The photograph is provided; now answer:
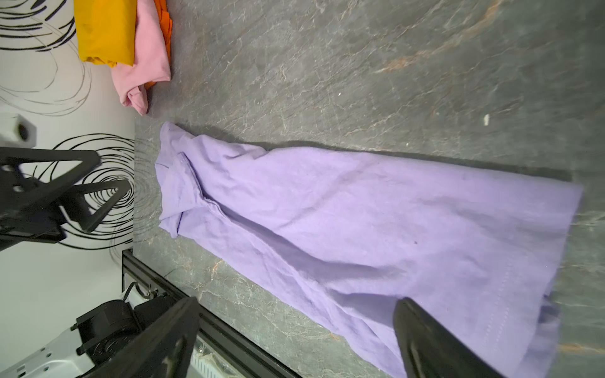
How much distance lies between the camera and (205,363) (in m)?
0.420

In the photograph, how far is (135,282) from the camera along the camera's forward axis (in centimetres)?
60.5

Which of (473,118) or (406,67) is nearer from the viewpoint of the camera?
(473,118)

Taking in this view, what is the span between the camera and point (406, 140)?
0.718 ft

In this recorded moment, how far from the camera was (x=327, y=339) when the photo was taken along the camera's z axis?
272 mm

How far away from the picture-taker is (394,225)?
216 mm

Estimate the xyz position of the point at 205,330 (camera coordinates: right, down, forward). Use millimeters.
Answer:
(-180, 265, 422)

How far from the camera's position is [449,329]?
0.175 meters

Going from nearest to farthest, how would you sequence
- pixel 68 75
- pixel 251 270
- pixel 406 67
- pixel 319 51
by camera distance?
pixel 406 67 → pixel 319 51 → pixel 251 270 → pixel 68 75

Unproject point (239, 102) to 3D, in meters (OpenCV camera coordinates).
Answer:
(-0.096, -0.136, 0.357)

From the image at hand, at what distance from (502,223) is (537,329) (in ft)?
0.230

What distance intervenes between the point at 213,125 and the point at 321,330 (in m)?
0.363

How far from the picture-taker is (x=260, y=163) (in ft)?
0.960

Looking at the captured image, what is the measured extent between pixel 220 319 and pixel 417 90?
461 mm

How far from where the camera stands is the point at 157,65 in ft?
1.493

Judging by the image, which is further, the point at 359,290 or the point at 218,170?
the point at 218,170

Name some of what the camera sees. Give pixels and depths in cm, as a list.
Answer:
- orange cloth (165,20): 46.7 cm

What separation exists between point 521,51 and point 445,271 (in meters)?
0.179
